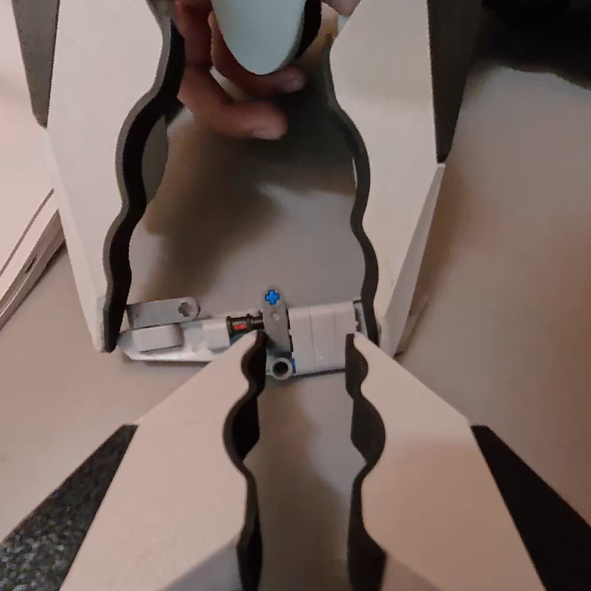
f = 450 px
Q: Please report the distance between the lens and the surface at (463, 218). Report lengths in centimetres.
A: approximately 19.4 cm
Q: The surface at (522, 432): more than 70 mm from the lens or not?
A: yes
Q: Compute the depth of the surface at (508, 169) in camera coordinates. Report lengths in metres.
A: approximately 0.206 m
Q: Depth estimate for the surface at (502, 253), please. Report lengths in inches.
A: approximately 7.3 in
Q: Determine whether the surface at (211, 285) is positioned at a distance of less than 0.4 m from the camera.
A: yes
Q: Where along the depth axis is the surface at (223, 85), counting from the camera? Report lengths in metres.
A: approximately 0.222 m
